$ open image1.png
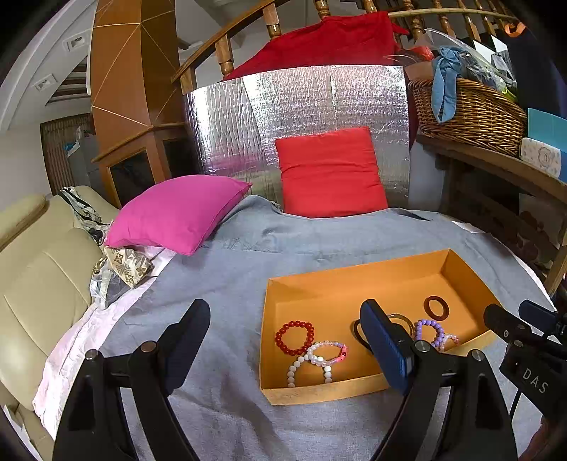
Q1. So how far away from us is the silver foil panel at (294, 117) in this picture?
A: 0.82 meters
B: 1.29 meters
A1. A

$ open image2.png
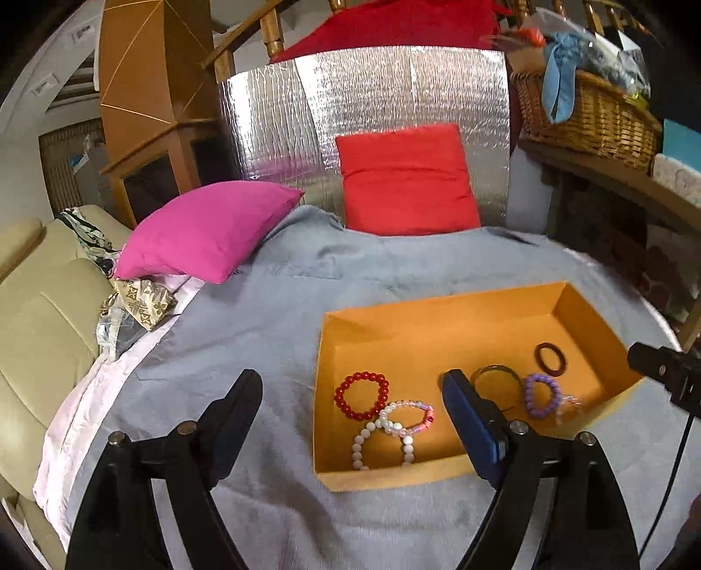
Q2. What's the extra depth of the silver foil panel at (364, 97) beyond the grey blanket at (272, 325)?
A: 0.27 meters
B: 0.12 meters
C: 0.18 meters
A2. A

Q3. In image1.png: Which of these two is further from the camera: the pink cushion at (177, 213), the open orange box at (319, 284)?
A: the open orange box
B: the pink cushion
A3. B

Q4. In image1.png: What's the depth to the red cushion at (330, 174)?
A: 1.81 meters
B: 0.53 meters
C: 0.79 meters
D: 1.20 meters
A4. C

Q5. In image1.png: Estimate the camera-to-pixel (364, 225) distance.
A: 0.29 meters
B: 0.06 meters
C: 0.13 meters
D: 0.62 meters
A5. D

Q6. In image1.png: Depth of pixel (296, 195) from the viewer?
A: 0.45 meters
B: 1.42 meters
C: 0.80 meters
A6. C

